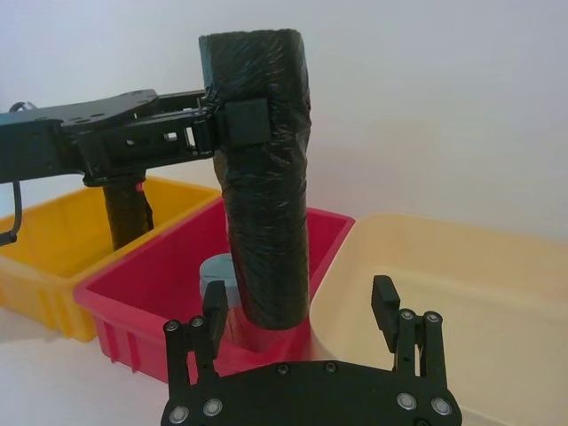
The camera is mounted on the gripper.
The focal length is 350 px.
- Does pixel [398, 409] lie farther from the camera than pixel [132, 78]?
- No.
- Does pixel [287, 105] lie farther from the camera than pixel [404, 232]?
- No.
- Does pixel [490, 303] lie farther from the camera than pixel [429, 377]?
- Yes.
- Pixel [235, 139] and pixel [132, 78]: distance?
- The real-world distance between pixel [235, 139] and pixel [132, 78] is approximately 20.5 inches.
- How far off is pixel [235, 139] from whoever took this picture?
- The range from the camera to pixel [235, 139] is 6.0 inches.
